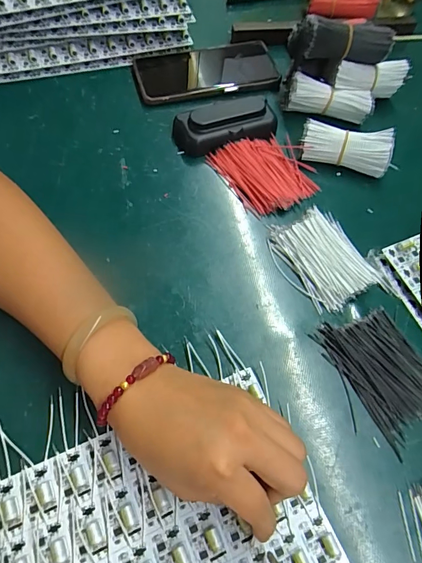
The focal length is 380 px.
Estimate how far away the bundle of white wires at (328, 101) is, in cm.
41.6
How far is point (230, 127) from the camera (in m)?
0.391
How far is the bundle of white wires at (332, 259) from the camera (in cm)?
34.6
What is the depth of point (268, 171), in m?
0.378
